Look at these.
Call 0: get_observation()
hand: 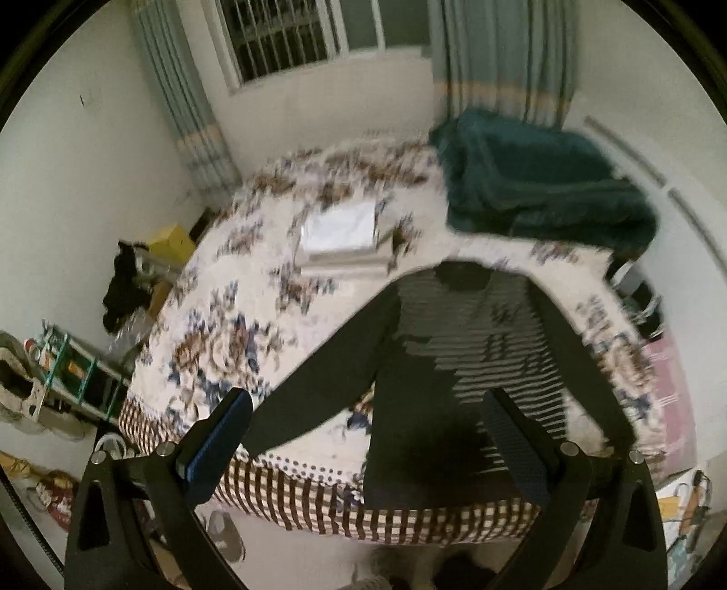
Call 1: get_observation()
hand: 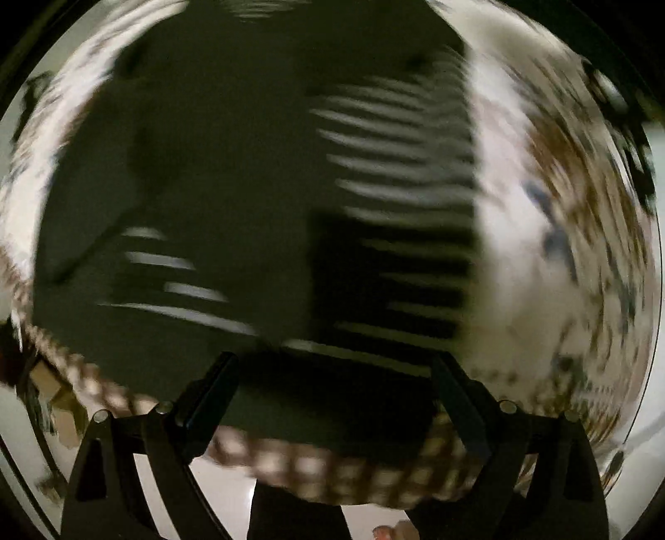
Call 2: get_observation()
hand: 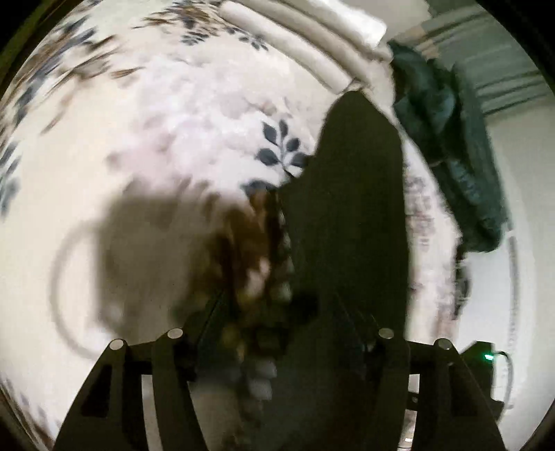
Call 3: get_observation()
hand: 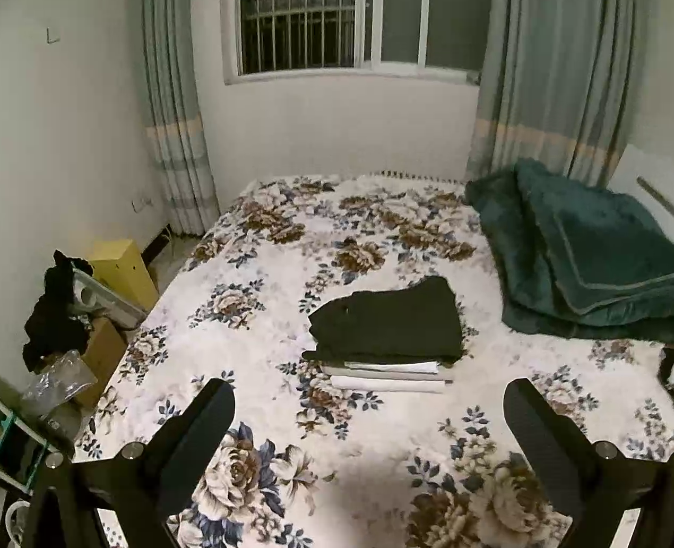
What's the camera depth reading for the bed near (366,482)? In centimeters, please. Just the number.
52.6

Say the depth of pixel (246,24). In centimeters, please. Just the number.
149.3

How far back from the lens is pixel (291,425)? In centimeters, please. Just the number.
63.1

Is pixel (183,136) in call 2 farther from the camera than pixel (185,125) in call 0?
no

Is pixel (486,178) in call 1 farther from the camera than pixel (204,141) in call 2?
no

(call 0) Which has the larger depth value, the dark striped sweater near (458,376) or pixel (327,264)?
pixel (327,264)

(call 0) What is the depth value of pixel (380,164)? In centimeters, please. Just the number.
124.9

